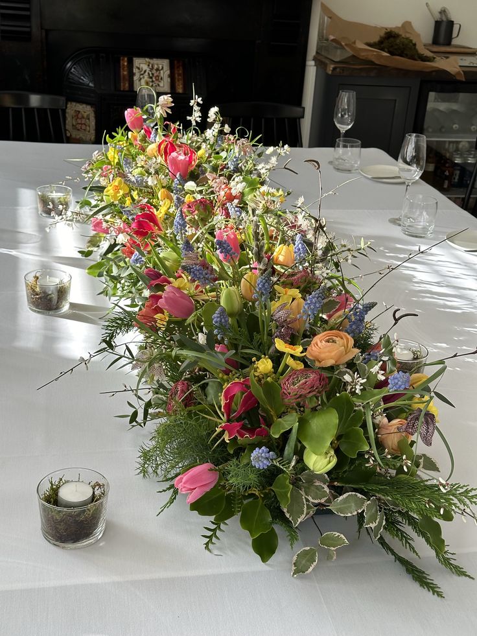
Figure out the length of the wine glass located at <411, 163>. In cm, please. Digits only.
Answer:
22
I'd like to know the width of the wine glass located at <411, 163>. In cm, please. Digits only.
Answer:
6
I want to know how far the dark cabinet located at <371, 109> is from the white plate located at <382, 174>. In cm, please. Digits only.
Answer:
133
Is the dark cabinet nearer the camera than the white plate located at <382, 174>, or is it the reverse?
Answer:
white plate
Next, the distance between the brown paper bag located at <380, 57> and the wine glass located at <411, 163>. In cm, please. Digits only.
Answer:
158
